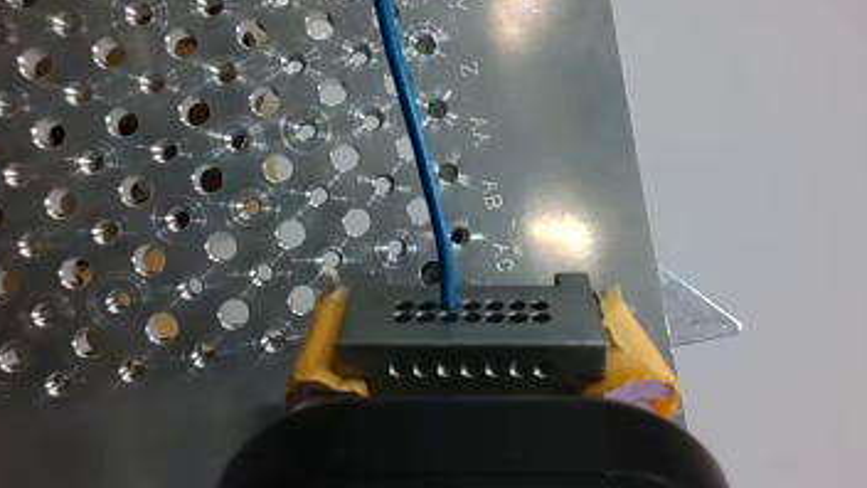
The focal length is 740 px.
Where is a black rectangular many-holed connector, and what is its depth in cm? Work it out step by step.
Pixel: (520, 343)
Edge pixels: (343, 333), (604, 333)
Span in pixels = 604 - 343 = 261 px
Actual span ≈ 4.0 cm
Depth = focal length · actual span / span in pixels = 740 · 4.0 / 261 = 11.3 cm
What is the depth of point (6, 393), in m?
0.207
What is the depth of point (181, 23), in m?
0.216
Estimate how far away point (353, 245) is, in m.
0.223
